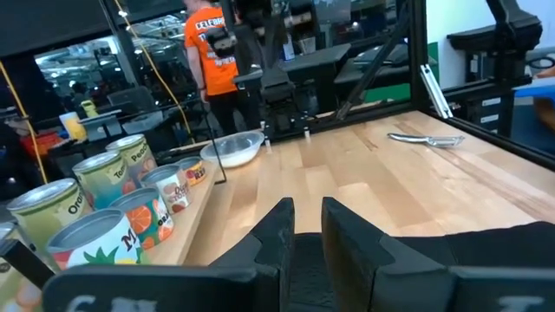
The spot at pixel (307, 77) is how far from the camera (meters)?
Around 1.082 meters.
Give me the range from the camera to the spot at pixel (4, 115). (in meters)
Around 1.893 meters.
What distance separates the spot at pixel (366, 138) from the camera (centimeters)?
64.3 centimeters, roughly.
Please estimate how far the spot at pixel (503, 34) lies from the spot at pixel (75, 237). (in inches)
My estimate is 36.4 inches.
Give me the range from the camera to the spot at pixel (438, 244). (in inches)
The depth is 11.3 inches.
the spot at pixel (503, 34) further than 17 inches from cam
Yep.
